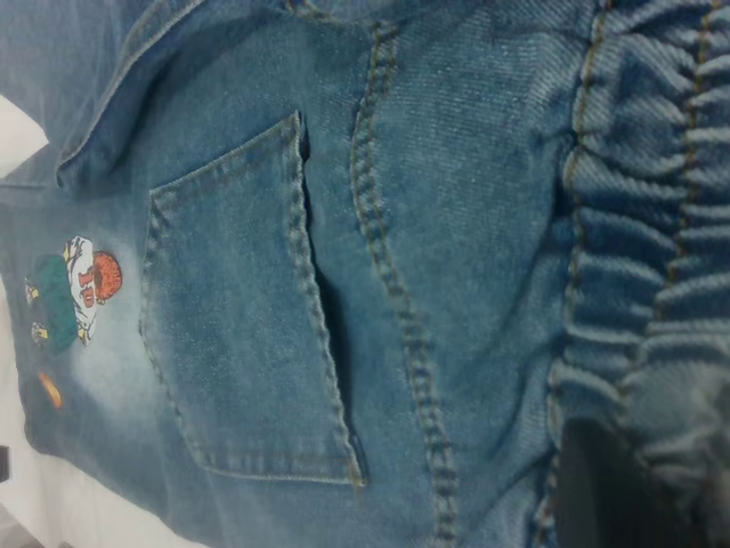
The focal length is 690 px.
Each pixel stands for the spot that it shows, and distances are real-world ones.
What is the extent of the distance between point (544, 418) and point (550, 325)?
0.020 meters

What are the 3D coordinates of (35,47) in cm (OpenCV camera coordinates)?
(-16.6, -12.0, 36.0)

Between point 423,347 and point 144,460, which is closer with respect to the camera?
point 423,347

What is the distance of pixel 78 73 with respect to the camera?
32.2cm

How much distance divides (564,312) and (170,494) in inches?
9.13

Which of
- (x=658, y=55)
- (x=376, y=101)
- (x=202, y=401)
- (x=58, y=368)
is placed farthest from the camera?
(x=58, y=368)

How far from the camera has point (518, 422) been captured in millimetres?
145

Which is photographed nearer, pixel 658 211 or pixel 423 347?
pixel 658 211

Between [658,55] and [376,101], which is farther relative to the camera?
[376,101]

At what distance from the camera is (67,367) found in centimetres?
40.5

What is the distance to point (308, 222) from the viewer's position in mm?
195

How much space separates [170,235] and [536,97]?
0.585 ft

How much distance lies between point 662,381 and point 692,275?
18mm

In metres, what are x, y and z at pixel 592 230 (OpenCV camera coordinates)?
(0.041, -0.009, 0.123)

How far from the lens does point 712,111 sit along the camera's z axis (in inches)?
4.26

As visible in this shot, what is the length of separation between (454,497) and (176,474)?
0.552 feet

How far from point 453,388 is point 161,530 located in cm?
24.5

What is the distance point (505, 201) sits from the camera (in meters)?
0.134

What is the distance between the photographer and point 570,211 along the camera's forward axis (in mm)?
125

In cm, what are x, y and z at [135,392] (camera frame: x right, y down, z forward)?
(-10.5, 5.3, 32.9)

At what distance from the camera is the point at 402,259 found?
0.534 ft

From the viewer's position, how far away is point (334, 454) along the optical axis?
207mm

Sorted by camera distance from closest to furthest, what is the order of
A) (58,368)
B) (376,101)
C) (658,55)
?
(658,55) → (376,101) → (58,368)
